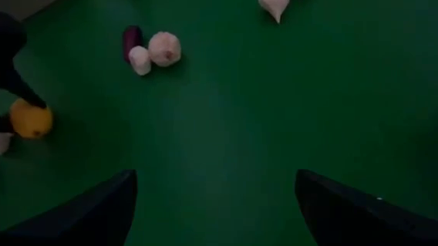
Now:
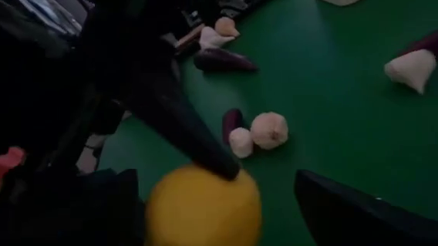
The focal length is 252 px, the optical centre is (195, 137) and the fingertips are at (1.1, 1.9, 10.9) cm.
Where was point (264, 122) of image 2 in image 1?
[160, 41]
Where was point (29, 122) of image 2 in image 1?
out of view
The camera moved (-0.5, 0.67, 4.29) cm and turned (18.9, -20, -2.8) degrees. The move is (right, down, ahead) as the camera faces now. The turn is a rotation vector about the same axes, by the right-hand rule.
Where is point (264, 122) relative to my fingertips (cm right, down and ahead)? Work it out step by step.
Same point in image 1: (160, 41)
Lens distortion: small, but the shift is too small to rely on once the turn is undone
Estimated depth ~ 28.0 cm
Right of the camera = (x - centre x) * depth / focal length = (264 - 195) * 28.0 / 252 = 7.7 cm
Down from the camera = (y - centre y) * depth / focal length = (122 - 137) * 28.0 / 252 = -1.7 cm
From the fingertips = (right, down, depth) - fingertips = (7.7, -1.7, 28.0) - (1.1, 1.9, 10.9) = (6.6, -3.6, 17.1) cm
Between the fingers? no
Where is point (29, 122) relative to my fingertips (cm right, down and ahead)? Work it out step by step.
Same point in image 1: out of view, so can't triangulate
Estimated depth ~ 11.3 cm
Right of the camera = (x - centre x) * depth / focal length = (29 - 195) * 11.3 / 252 = -7.4 cm
Down from the camera = (y - centre y) * depth / focal length = (122 - 137) * 11.3 / 252 = -0.7 cm
From the fingertips = (right, down, depth) - fingertips = (-7.4, -0.7, 11.3) - (1.1, 1.9, 10.9) = (-8.5, -2.6, 0.4) cm
Between the fingers? no
